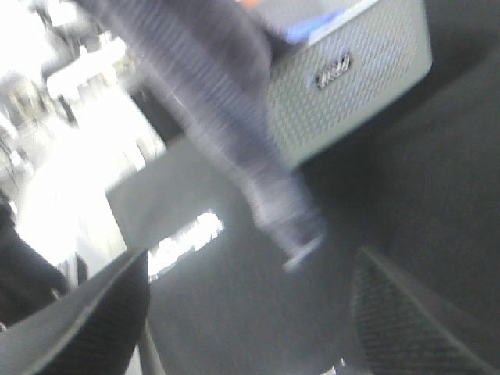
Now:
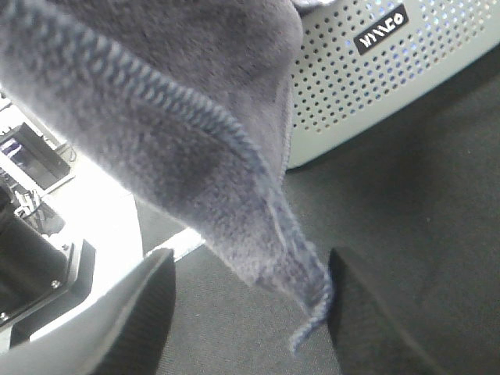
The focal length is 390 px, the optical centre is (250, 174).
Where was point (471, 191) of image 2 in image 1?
[407, 195]
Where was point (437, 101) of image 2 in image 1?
[376, 129]
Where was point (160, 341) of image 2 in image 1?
on the gripper
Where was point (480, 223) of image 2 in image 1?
[415, 217]
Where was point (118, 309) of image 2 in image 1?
on the gripper
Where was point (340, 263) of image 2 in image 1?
on the gripper
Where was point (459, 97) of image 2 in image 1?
[393, 125]
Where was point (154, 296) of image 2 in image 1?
on the gripper
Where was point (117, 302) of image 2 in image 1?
on the gripper
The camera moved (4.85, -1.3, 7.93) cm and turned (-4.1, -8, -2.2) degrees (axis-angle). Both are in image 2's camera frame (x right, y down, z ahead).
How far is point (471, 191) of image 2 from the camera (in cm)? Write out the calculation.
Same point in image 1: (407, 195)
Lens distortion: small
Corrected for the turn = (407, 195) rotated by (4.1, 8, 2.2) degrees = (474, 175)
Parallax in y = 175 − 191 = -16 px
Pixels from centre = 175 − 174 = 1 px
Depth = (focal length × move down − pixels from centre × move ahead) ÷ parallax = (390 × (-1.3) − 1 × 7.93) ÷ (-16) = (-507 − 7.93) ÷ (-16) = -514.93 ÷ (-16) = 32.2 cm
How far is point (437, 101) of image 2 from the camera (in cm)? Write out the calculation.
Same point in image 1: (376, 129)
Lens distortion: small
Corrected for the turn = (376, 129) rotated by (4.1, 8, 2.2) degrees = (444, 103)
Parallax in x = 444 − 437 = 7 px, too small to triangulate
Depth by eye ≈ 42.2 cm
